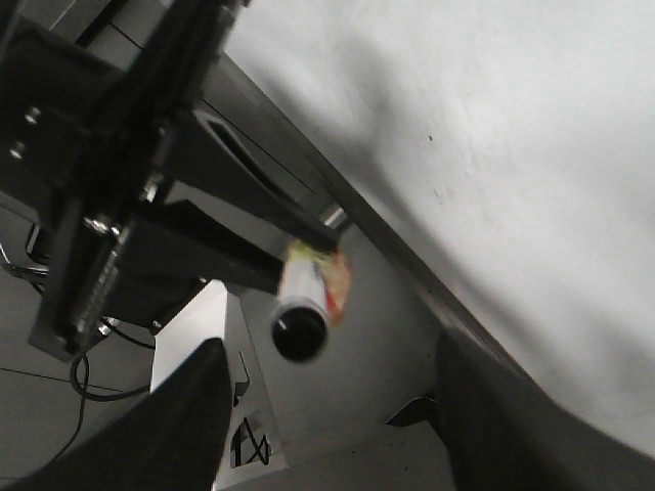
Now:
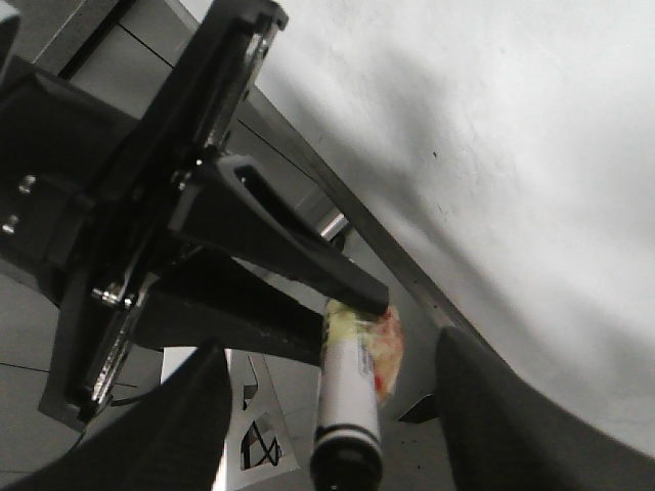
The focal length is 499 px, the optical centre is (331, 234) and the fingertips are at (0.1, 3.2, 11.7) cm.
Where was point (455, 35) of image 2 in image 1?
[450, 18]
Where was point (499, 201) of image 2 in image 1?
[494, 180]
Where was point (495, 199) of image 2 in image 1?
[490, 179]
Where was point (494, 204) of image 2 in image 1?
[489, 184]
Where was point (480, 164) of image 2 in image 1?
[474, 144]
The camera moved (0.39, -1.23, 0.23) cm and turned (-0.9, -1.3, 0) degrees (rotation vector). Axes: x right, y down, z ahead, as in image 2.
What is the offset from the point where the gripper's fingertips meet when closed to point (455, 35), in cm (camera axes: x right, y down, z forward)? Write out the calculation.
Match in image 1: (450, 18)
Lens distortion: small
Corrected for the turn = (450, 18) rotated by (0.9, 1.3, 0) degrees = (463, 7)
Disparity in y = 7 - 35 = -28 px
Pixels from centre = 7 - 234 = -227 px
Depth = (focal length * move down - pixels from centre * move ahead) / disparity = (499 * (-1.23) - (-227) * 0.23) / (-28) = (-613.77 - (-52.21)) / (-28) = -561.56 / (-28) = 20.1 cm
Right of the camera = (x - centre x) * depth / focal length = (455 - 331) * 20.1 / 499 = 5.0 cm
Down from the camera = (y - centre y) * depth / focal length = (35 - 234) * 20.1 / 499 = -8.0 cm
From the fingertips = (right, down, depth) - fingertips = (5.0, -8.0, 20.1) - (0.1, 3.2, 11.7) = (4.9, -11.2, 8.4) cm
Between the fingers? no
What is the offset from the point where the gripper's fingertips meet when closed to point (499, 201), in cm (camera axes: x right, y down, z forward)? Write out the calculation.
Match in image 1: (494, 180)
Lens distortion: small
Corrected for the turn = (494, 180) rotated by (0.9, 1.3, 0) degrees = (507, 172)
Disparity in y = 172 - 201 = -29 px
Pixels from centre = 172 - 234 = -62 px
Depth = (focal length * move down - pixels from centre * move ahead) / disparity = (499 * (-1.23) - (-62) * 0.23) / (-29) = (-613.77 - (-14.26)) / (-29) = -599.51 / (-29) = 20.7 cm
Right of the camera = (x - centre x) * depth / focal length = (499 - 331) * 20.7 / 499 = 7.0 cm
Down from the camera = (y - centre y) * depth / focal length = (201 - 234) * 20.7 / 499 = -1.4 cm
From the fingertips = (right, down, depth) - fingertips = (7.0, -1.4, 20.7) - (0.1, 3.2, 11.7) = (6.9, -4.6, 9.0) cm
Between the fingers? no
